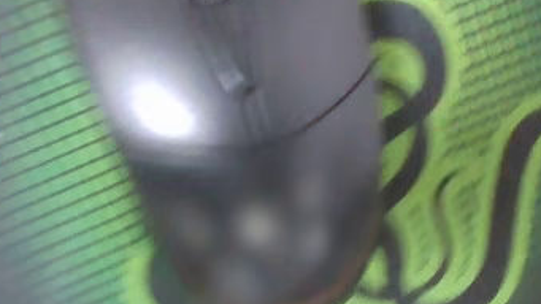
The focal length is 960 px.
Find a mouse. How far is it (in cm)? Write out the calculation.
Position in the image: (211, 73)
Opposite edges: (108, 121), (367, 35)
Size in the image = sqrt((367 - 108)^2 + (121 - 35)^2) = 273 px
Actual size ≈ 5.4 cm
Depth = focal length * actual size / size in the image = 960 * 5.4 / 273 = 19.0 cm
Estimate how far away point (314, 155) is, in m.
0.191
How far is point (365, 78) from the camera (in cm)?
19.3
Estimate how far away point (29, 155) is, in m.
0.215
